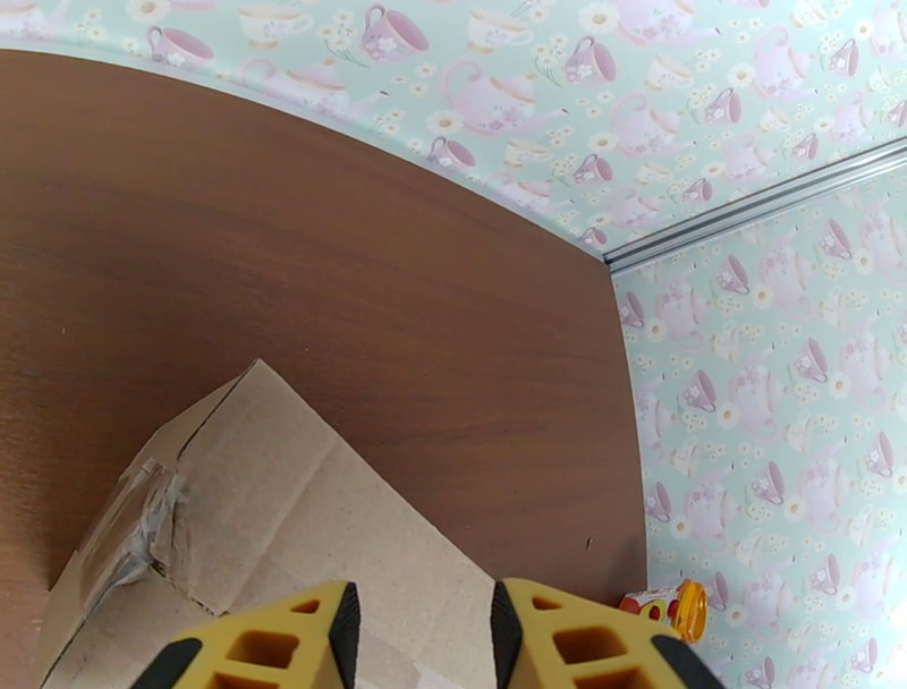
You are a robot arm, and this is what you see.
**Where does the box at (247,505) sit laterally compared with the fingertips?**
Laterally, the box lies away from the gripper tips by 5.1 centimeters left.

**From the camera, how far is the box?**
The camera sees the box at a depth of 11.7 centimeters.

